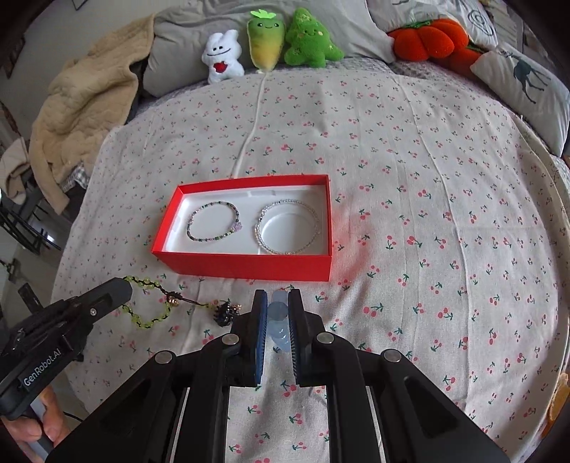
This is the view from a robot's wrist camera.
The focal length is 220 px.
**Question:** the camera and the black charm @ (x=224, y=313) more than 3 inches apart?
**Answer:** Yes

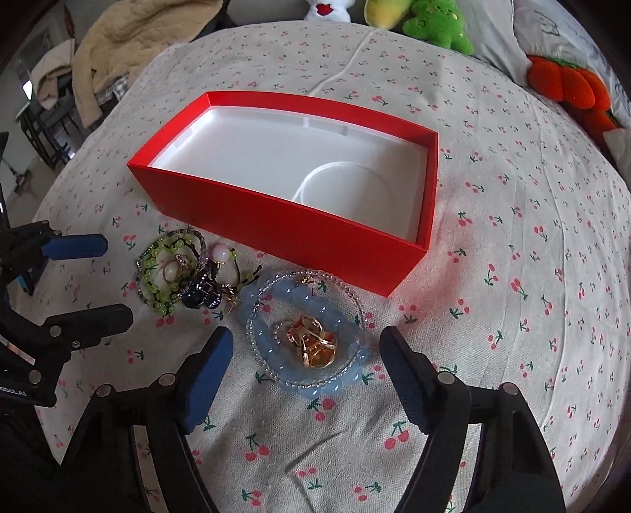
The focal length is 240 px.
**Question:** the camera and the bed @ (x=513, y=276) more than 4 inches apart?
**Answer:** Yes

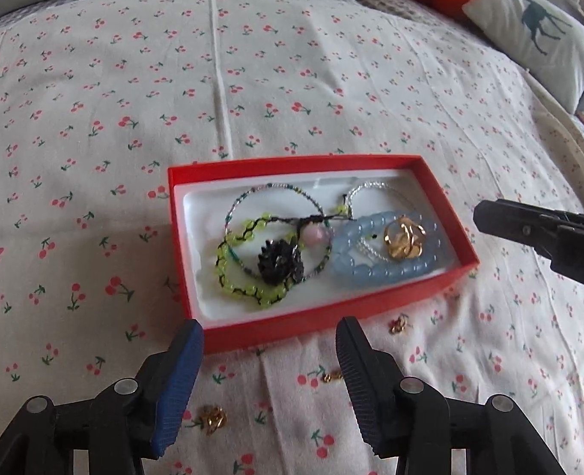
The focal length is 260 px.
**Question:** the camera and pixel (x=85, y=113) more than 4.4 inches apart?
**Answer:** Yes

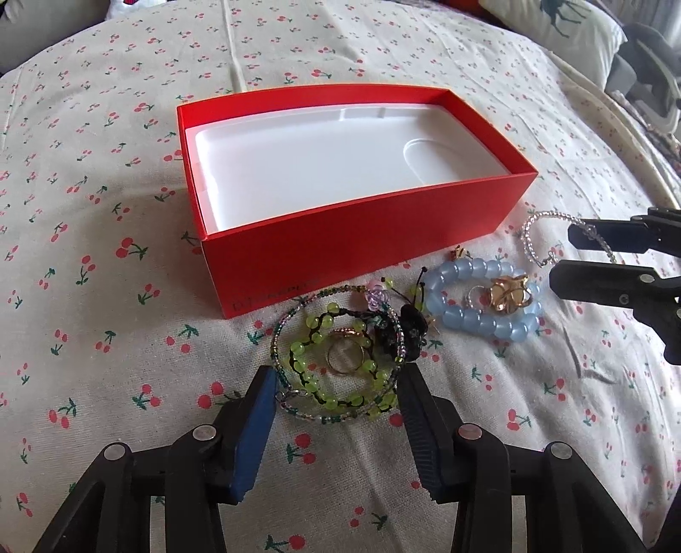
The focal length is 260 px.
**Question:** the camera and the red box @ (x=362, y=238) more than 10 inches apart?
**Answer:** No

